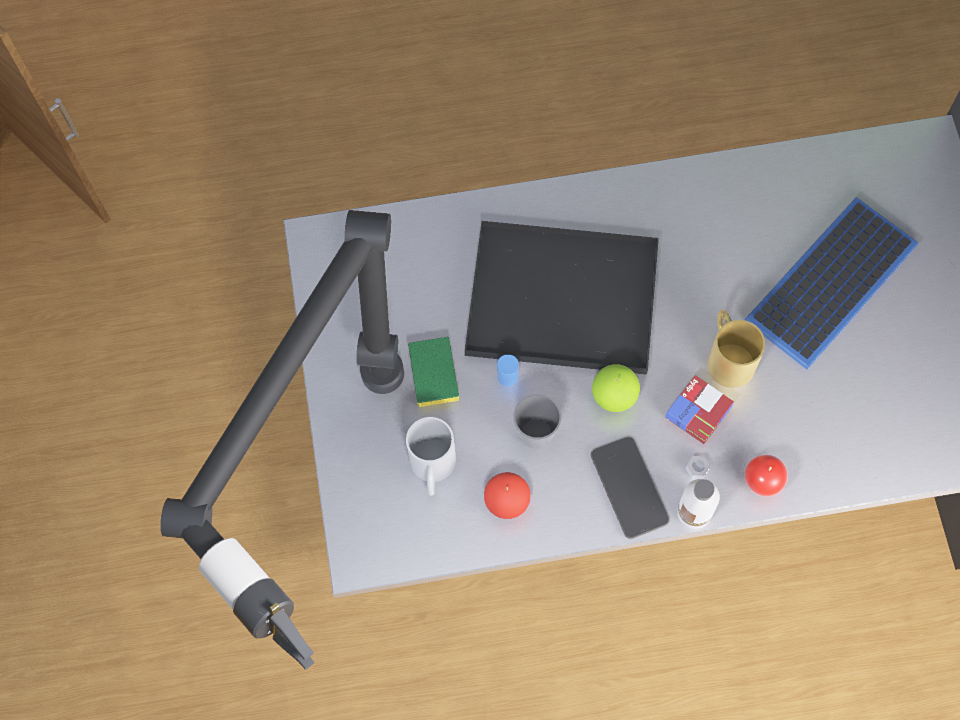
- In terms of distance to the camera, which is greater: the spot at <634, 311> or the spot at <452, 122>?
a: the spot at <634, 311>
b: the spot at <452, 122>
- b
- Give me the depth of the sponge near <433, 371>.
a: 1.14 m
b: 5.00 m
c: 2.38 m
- c
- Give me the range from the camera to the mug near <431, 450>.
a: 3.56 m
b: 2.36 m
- b
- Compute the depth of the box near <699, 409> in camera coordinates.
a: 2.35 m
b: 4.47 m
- a
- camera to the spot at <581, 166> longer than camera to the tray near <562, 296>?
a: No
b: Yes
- b
